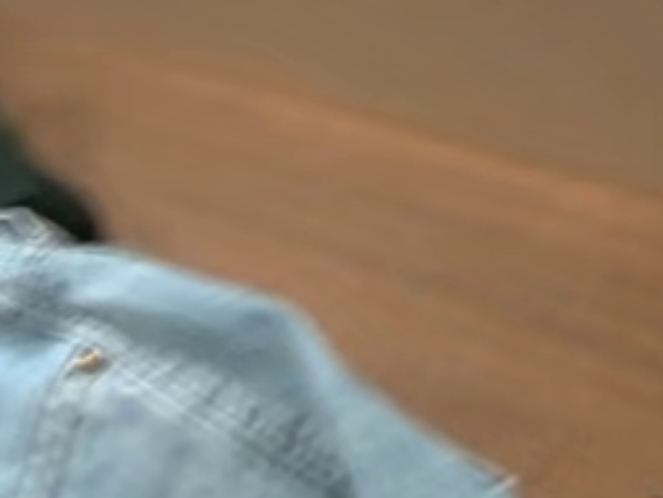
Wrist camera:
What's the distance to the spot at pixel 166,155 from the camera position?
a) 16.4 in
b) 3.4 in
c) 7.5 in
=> a) 16.4 in
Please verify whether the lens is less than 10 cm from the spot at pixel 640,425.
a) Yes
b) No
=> b) No
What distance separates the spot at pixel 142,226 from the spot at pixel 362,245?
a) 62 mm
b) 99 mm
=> b) 99 mm
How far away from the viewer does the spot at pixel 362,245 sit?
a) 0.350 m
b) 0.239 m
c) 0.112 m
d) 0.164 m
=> a) 0.350 m
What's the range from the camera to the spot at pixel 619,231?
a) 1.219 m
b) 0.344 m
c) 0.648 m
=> b) 0.344 m
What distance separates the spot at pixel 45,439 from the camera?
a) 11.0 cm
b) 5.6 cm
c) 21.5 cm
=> c) 21.5 cm
